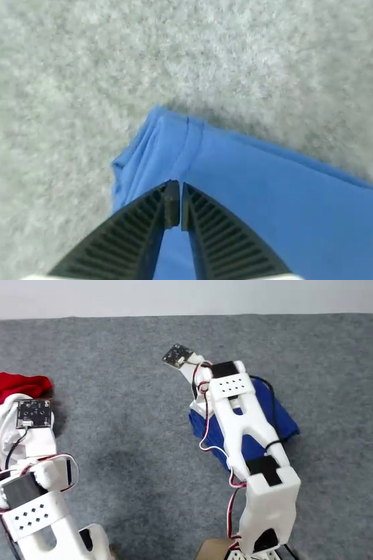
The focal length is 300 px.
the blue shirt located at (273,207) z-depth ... 15.9 cm.
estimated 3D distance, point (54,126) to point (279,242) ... 13.5 cm.
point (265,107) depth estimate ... 16.6 cm.
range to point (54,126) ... 15.9 cm.
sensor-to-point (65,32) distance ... 14.8 cm.
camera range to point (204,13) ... 15.1 cm.
